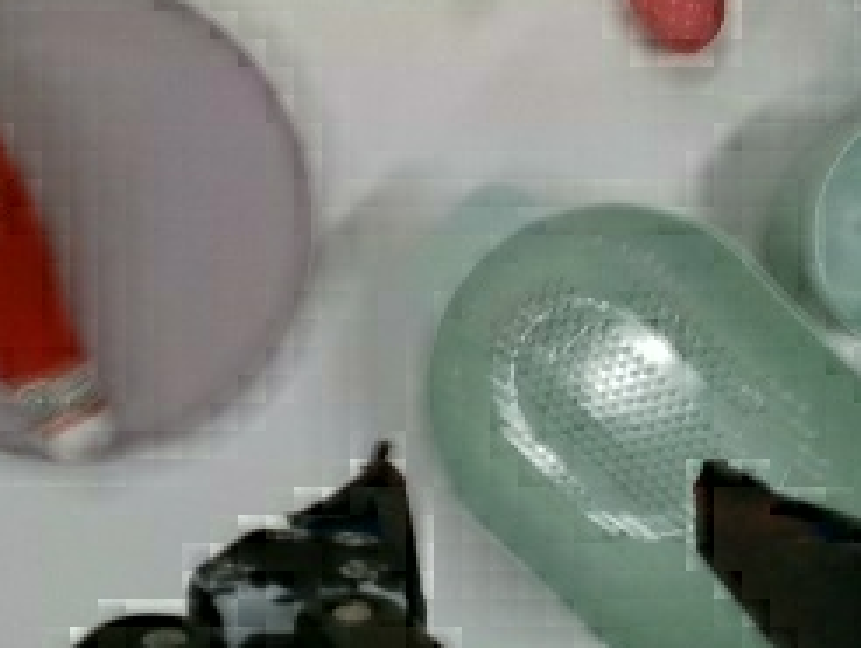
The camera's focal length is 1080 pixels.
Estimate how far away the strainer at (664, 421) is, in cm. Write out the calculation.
True size: about 18.7 cm
Opposite edges: (524, 563), (783, 302)
Size in pixels = sqrt((783 - 524)^2 + (563 - 302)^2) = 368 px
Depth = focal length * true size / size in pixels = 1080 * 18.7 / 368 = 54.9 cm
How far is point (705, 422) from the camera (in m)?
0.57
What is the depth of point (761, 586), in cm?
15.5
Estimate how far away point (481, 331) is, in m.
0.56
